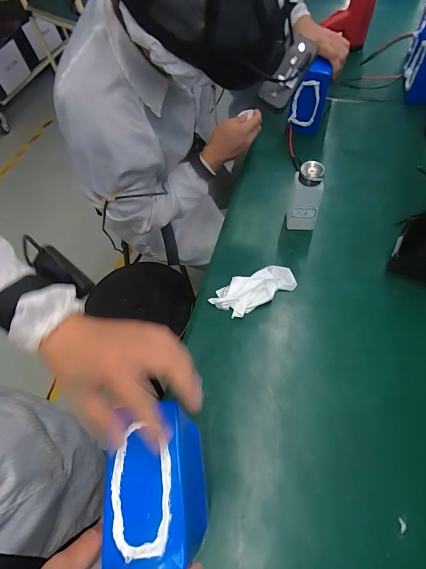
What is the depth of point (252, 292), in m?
0.530
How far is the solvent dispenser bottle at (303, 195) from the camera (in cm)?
57.1
